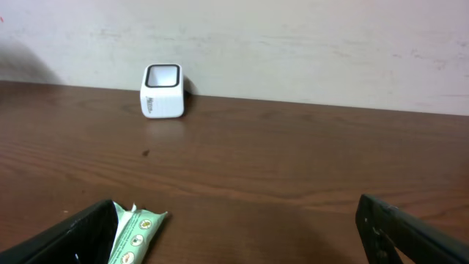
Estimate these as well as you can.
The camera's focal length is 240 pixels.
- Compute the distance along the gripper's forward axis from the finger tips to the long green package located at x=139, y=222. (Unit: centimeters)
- Something like 11.6 centimeters.
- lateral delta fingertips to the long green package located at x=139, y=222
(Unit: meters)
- Something like 0.099 meters to the left.
